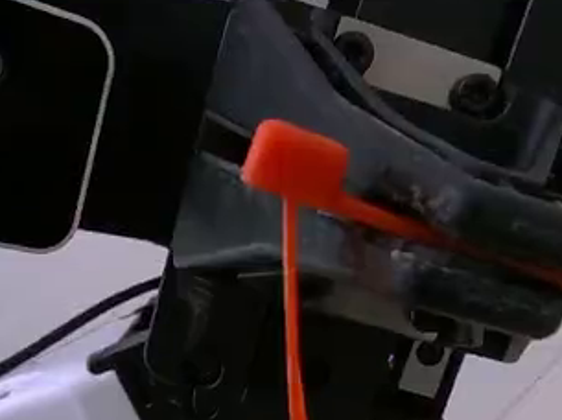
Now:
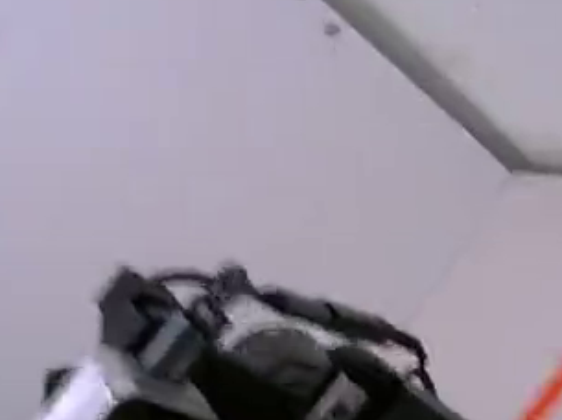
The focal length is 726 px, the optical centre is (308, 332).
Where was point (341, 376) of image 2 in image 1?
moved
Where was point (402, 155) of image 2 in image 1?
hidden
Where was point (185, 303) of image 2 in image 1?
moved
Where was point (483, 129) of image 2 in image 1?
out of view
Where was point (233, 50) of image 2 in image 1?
hidden
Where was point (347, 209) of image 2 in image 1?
hidden
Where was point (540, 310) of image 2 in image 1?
out of view
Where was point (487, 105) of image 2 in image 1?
out of view
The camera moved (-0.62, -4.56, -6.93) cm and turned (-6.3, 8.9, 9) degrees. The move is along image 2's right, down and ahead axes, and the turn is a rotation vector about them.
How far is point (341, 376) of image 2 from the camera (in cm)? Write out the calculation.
Match in image 1: it moved, so can't triangulate
Estimated depth: about 22.9 cm
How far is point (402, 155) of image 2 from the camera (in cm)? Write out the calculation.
Match in image 1: hidden, so can't triangulate
Estimated depth: about 89.5 cm
